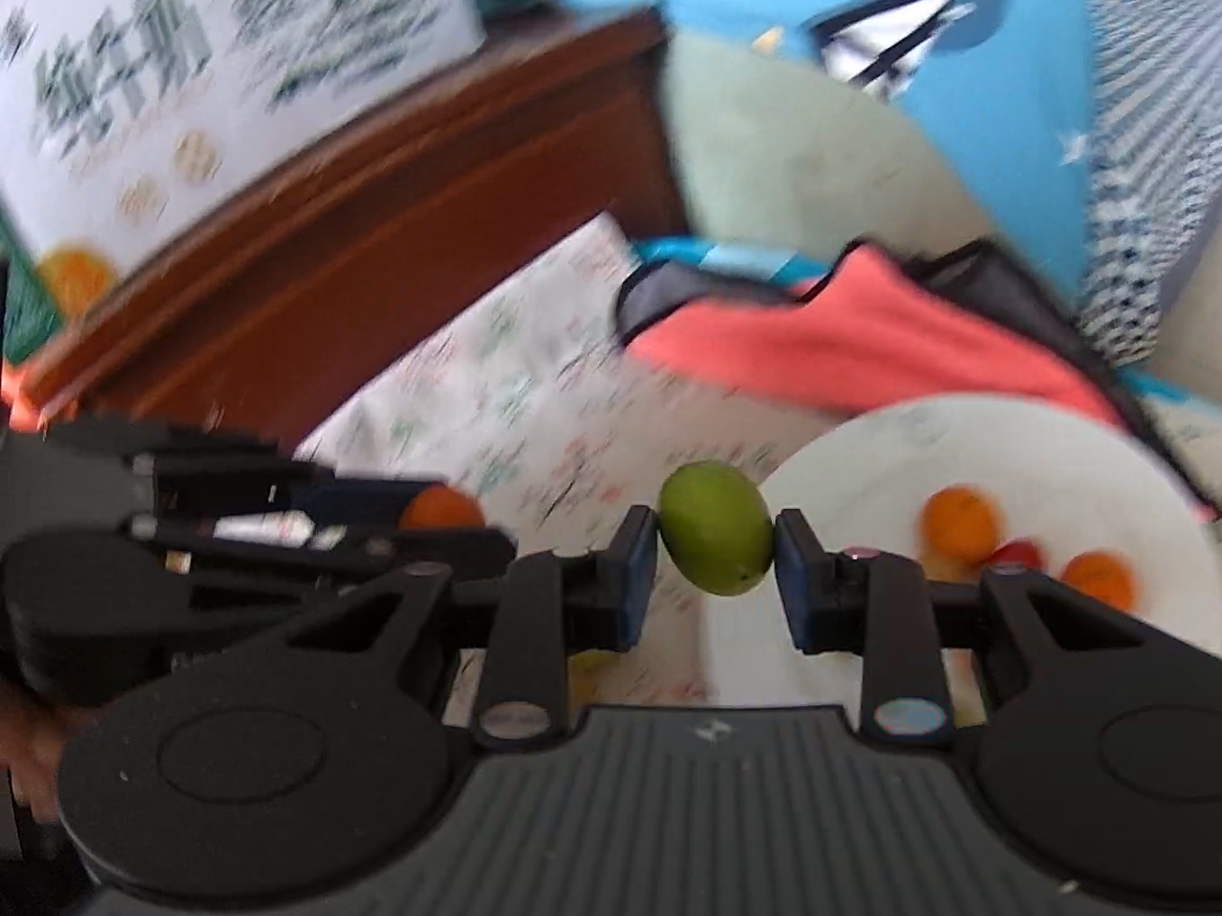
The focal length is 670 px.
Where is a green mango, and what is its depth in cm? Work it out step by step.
Position in the image: (717, 539)
Edge pixels: (699, 461), (733, 597)
Span in pixels = √((733 - 699)² + (597 - 461)²) = 140 px
Physical span ≈ 3.0 cm
Depth = focal length · physical span / span in pixels = 670 · 3.0 / 140 = 14.4 cm
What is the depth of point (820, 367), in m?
0.336
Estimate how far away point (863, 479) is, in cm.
28.3
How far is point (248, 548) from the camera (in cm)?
12.0
